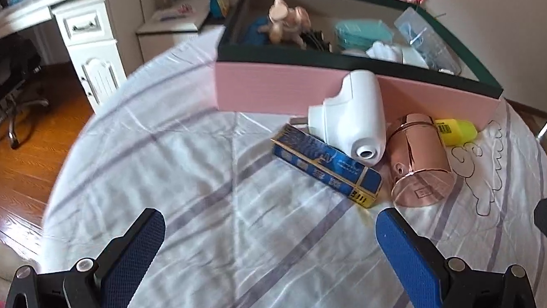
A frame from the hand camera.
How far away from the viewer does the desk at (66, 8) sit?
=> 67.0cm
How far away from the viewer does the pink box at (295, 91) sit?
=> 19.2cm
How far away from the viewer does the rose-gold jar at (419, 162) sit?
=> 13.7cm
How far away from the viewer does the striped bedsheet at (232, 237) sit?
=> 13.5cm
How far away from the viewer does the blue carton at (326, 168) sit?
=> 15.8cm
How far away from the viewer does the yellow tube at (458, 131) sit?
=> 18.9cm
